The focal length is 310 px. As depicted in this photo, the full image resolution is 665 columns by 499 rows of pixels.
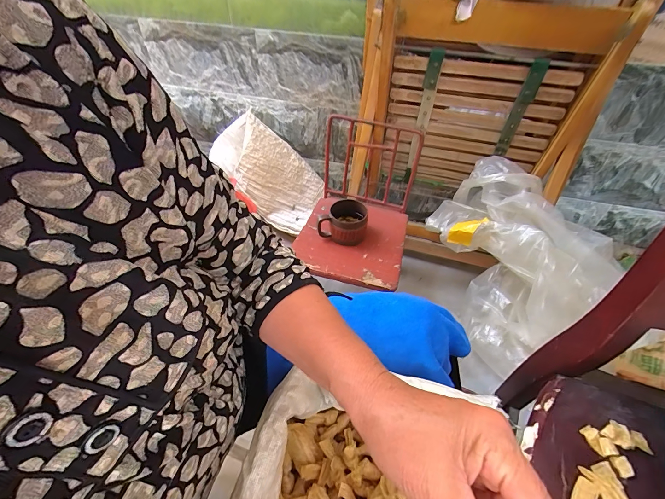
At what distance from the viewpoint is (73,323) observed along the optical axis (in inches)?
5.57

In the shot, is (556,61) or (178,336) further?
(556,61)

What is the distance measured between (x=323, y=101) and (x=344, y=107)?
74mm

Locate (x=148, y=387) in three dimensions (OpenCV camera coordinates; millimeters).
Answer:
(-102, 76, 173)

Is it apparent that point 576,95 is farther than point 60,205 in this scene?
Yes

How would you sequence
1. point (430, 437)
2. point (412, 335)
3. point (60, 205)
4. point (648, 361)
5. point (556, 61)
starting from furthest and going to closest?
point (648, 361) > point (556, 61) > point (412, 335) > point (430, 437) > point (60, 205)

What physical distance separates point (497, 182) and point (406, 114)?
300mm

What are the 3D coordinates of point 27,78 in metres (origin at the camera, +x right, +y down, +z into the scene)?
(-0.122, -0.068, 0.125)

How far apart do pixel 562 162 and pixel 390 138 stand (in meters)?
0.46

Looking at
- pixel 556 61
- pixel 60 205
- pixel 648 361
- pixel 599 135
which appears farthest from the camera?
pixel 599 135

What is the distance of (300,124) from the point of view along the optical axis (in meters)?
1.11

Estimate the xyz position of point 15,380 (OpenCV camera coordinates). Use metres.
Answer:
(-0.129, 0.053, 0.127)

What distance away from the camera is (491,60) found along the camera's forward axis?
72.6 centimetres

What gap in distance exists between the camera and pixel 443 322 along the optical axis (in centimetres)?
42.6

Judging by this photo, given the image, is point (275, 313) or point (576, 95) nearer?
point (275, 313)

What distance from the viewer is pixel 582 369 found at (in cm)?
38.6

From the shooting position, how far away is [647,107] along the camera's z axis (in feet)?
2.87

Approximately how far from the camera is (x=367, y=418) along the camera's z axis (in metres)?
0.20

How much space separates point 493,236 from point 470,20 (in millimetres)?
469

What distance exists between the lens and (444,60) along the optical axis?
747 millimetres

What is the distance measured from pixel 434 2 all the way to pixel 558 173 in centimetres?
55.9

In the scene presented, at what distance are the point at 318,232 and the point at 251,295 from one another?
54.8 cm

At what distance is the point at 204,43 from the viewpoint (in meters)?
1.02
